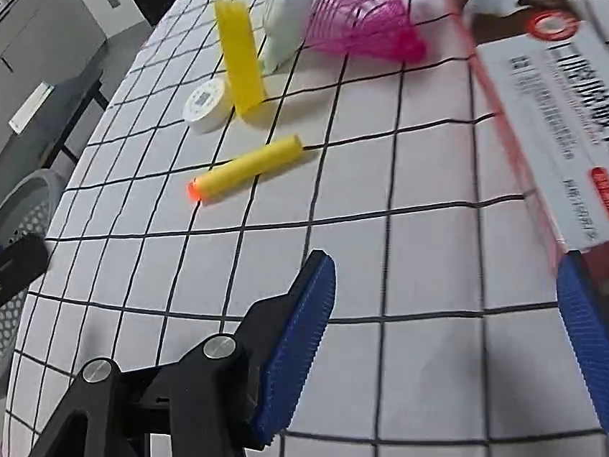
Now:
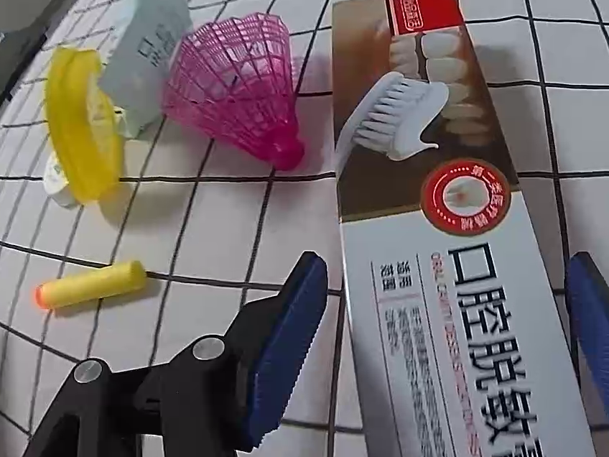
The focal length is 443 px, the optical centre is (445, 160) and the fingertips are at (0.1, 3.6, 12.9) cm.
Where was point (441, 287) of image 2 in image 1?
[548, 63]
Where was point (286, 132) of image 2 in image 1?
[411, 37]
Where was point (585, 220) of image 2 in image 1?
out of view
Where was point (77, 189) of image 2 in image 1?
[238, 98]
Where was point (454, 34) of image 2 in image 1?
out of view
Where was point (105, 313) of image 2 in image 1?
[262, 186]
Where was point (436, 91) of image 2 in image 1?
out of view
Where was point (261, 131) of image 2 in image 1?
[392, 38]
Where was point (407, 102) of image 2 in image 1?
out of view
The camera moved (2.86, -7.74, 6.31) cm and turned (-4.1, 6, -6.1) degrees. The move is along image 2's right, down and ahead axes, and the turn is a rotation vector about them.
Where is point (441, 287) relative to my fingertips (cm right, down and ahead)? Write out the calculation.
Match in image 1: (548, 63)
Lens distortion: small
Without the rotation = (548, 63) rotated by (4.1, -6, 6.1) degrees = (513, 41)
Parallax in y = 41 - 287 = -246 px
Pixels from centre = 41 - 160 = -119 px
Depth = (focal length * move down - pixels from centre * move ahead) / parallax = (443 * (-7.74) - (-119) * 6.31) / (-246) = (-3428.82 - (-750.89)) / (-246) = -2677.93 / (-246) = 10.9 cm
Right of the camera = (x - centre x) * depth / focal length = (441 - 445) * 10.9 / 443 = -0.1 cm
Down from the camera = (y - centre y) * depth / focal length = (287 - 160) * 10.9 / 443 = 3.1 cm
From the fingertips = (right, down, depth) - fingertips = (-0.1, 3.1, 10.9) - (0.1, 3.6, 12.9) = (-0.2, -0.5, -2.0) cm
Between the fingers? yes
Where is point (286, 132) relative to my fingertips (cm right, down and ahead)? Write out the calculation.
Match in image 1: (411, 37)
Lens distortion: small
Without the rotation = (411, 37) rotated by (4.1, -6, 6.1) degrees = (378, -5)
Parallax in y = -5 - 132 = -137 px
Pixels from centre = -5 - 160 = -165 px
Depth = (focal length * move down - pixels from centre * move ahead) / parallax = (443 * (-7.74) - (-165) * 6.31) / (-137) = (-3428.82 - (-1041.15)) / (-137) = -2387.67 / (-137) = 17.4 cm
Right of the camera ≈ -6.6 cm
Down from the camera ≈ -1.2 cm
From the fingertips = (right, down, depth) - fingertips = (-6.6, -1.2, 17.4) - (0.1, 3.6, 12.9) = (-6.7, -4.8, 4.5) cm
Between the fingers? no
